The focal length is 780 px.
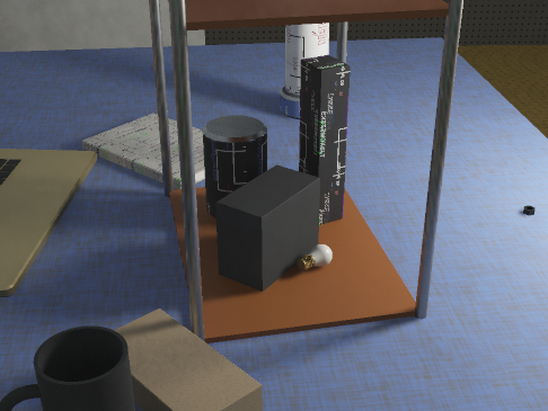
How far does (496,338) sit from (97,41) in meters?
1.376

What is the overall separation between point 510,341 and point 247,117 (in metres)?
0.393

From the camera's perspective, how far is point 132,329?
0.706 meters

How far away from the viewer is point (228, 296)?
79.3 centimetres

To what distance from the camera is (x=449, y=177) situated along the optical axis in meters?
1.046

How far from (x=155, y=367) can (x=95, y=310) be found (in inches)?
5.94

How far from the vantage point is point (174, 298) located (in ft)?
2.627

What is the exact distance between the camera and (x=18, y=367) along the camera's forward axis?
0.708 metres

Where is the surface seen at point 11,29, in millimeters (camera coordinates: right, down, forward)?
(-602, -404, 1819)

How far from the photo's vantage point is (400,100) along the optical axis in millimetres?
1296

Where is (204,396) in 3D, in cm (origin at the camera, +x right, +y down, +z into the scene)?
(-5.6, 15.4, 62.7)

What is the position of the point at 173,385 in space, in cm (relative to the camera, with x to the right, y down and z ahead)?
(-8.3, 14.8, 63.9)

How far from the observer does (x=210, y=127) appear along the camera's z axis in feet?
2.942

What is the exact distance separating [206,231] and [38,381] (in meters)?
0.387

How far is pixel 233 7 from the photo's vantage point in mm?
630

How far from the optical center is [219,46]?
1556mm
